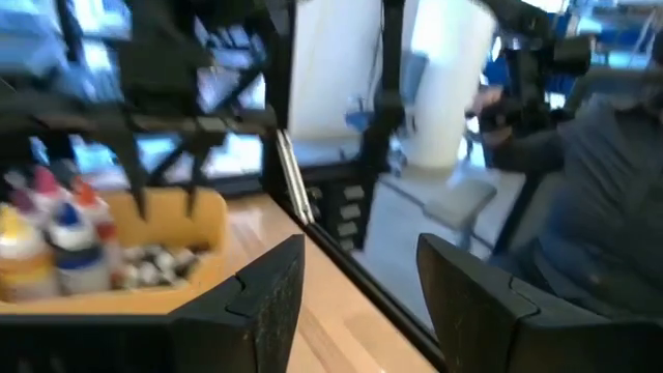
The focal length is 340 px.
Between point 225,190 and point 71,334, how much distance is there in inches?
21.60

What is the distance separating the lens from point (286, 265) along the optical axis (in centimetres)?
8.2

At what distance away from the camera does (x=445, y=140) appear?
2.898m

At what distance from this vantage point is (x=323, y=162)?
0.704 m

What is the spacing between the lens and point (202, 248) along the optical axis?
0.420 metres

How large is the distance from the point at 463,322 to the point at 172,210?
391mm

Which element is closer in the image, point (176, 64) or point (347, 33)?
point (176, 64)

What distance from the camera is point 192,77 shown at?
0.831 ft

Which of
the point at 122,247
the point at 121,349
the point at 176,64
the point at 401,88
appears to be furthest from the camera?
the point at 401,88

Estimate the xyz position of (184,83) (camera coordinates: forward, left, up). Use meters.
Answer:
(0.255, 0.115, 0.082)

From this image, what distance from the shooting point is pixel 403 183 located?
2826mm

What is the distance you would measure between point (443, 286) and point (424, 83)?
2.916 m

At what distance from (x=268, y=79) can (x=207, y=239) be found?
0.831 ft

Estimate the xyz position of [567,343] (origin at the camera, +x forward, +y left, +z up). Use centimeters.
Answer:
(5.3, -3.7, -2.5)

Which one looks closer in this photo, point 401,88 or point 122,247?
point 122,247

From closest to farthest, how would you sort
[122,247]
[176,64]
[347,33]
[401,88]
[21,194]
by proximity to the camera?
[176,64] < [21,194] < [122,247] < [401,88] < [347,33]

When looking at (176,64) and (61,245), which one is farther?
(61,245)

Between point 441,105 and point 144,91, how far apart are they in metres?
2.804

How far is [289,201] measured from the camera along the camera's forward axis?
0.580 meters

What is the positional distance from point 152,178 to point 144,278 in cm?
16.1

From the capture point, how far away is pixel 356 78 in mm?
3185

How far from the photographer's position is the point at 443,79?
2686 mm

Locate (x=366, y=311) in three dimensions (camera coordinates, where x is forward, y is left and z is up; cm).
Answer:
(37.5, -3.5, -13.6)
